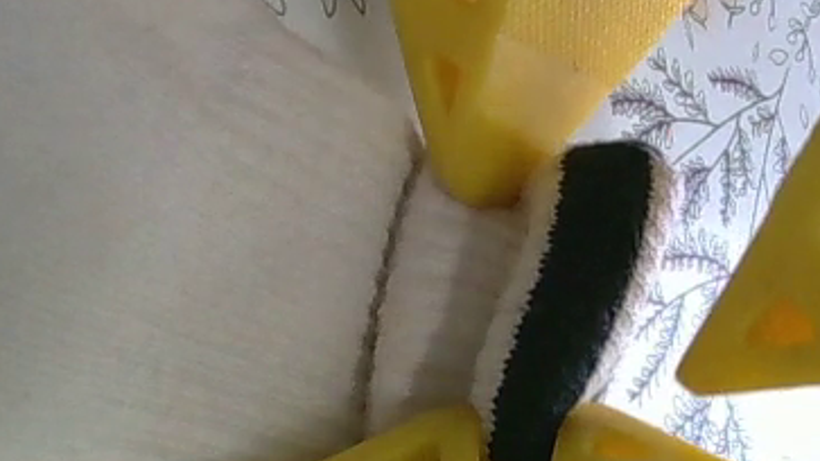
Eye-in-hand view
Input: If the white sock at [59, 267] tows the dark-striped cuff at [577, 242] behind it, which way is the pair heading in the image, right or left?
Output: left
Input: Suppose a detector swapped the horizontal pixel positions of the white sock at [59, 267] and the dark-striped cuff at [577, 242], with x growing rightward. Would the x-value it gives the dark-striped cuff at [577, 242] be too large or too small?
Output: too small
